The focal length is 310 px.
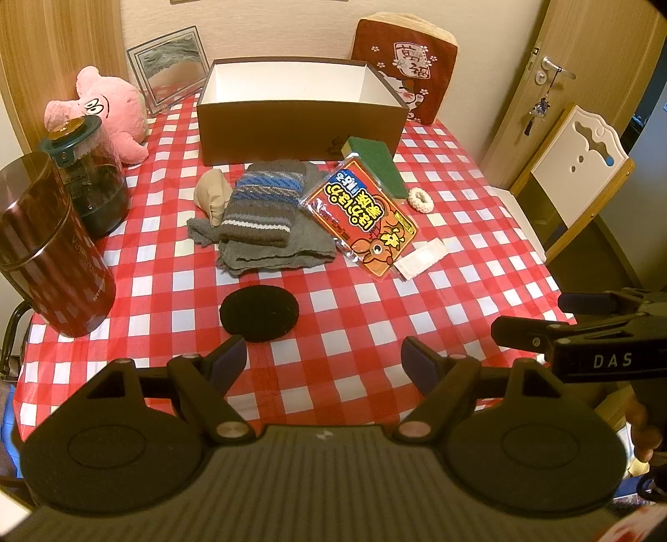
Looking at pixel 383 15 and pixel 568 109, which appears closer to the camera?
pixel 383 15

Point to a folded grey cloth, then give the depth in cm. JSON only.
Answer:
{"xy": [288, 246], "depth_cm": 36.9}

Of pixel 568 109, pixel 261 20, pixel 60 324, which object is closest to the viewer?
pixel 60 324

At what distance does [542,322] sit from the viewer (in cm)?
13.8

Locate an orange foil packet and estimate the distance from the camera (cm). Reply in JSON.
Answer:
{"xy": [361, 217], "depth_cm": 40.1}

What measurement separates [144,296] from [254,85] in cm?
51.5

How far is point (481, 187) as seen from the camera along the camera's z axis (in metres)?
0.545

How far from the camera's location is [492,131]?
106.5 cm

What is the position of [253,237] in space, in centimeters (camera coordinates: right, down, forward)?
(-8.1, -3.2, 35.5)

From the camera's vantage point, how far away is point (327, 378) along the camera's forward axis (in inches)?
12.01

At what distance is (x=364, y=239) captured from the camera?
15.68 inches

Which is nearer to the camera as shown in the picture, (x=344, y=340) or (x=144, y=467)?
(x=144, y=467)

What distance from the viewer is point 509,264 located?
1.430ft

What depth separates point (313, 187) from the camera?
1.285 ft

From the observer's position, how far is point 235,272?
1.165ft

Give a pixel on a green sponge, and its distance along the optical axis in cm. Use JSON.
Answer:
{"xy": [375, 165], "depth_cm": 44.2}

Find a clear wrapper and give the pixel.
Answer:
(419, 259)

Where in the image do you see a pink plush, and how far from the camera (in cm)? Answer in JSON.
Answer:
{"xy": [113, 113], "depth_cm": 38.7}

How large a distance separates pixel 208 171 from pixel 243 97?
1.047 feet

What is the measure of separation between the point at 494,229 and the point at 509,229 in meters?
0.035

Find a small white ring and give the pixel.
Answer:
[420,200]

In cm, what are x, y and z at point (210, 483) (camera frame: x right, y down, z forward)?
(-2.0, 3.9, 4.3)

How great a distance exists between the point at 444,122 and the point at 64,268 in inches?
46.20
